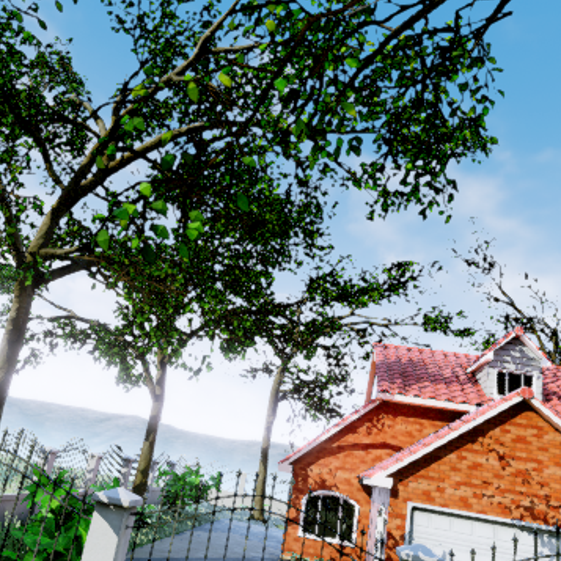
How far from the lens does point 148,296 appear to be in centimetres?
1117

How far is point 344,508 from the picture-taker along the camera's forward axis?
17.5 meters

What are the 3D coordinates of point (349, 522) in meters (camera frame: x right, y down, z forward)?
(2.41, 8.53, 17.34)

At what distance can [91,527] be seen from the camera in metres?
5.27

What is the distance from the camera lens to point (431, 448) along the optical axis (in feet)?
39.8

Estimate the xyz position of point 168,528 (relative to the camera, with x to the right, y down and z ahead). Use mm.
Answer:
(-4509, 10036, 19744)

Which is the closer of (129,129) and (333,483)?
(129,129)

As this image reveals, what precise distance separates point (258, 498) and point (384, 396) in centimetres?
1575

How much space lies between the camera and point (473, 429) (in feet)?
40.9

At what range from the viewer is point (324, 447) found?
721 inches

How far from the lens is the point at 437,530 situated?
38.7ft

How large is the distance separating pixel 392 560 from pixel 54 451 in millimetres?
10638

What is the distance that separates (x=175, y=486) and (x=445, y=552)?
14.1 m

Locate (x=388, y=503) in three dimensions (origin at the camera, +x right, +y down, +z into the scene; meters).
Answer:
(2.62, 5.45, 12.04)

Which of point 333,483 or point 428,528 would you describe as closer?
point 428,528

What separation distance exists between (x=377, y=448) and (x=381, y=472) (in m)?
6.38

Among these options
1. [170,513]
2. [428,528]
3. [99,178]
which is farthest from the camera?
[170,513]

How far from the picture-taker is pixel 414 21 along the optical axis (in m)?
4.80

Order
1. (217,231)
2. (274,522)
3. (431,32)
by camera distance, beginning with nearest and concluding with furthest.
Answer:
(431,32), (217,231), (274,522)

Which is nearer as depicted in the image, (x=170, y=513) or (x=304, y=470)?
(x=304, y=470)

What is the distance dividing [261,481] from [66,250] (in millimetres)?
22239

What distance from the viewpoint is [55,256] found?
11.9 meters

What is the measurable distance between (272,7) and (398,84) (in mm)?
3483
